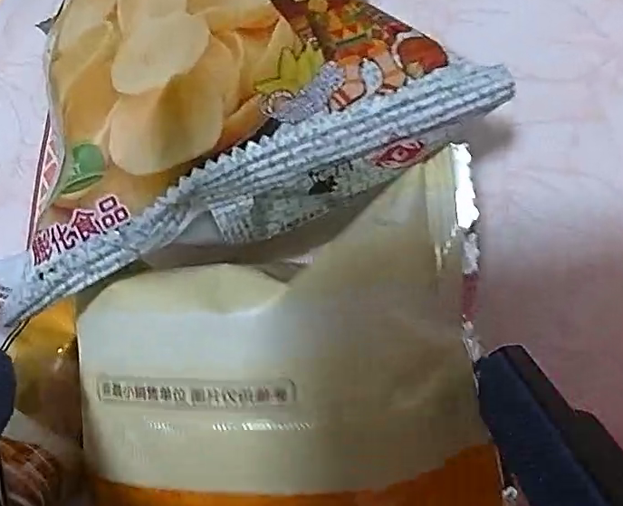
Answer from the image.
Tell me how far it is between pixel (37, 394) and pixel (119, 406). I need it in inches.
1.0 inches
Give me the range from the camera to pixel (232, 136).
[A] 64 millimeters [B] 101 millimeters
B
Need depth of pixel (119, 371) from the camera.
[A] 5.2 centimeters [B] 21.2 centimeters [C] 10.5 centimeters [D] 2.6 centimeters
C
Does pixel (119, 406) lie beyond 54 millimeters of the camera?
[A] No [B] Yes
B
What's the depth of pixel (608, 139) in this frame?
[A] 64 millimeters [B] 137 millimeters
B
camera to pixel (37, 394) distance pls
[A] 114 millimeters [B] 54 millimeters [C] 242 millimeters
A
